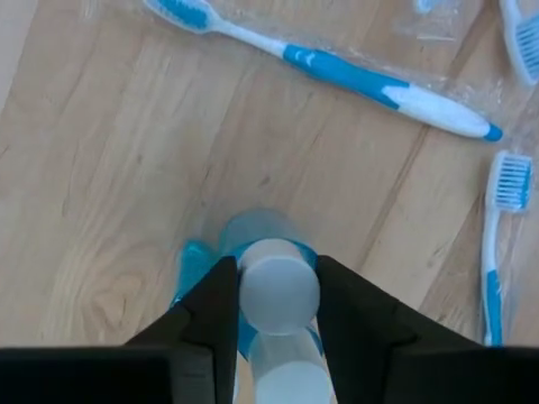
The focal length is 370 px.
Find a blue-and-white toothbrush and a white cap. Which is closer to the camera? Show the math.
Blue-and-white toothbrush: pixel (530, 33), depth: about 16.5 cm
White cap: pixel (280, 282), depth: about 9.3 cm
Depths: 9.3 < 16.5
Closer: white cap
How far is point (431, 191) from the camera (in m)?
0.188
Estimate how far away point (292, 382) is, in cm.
9.9
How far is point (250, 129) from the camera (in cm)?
17.3
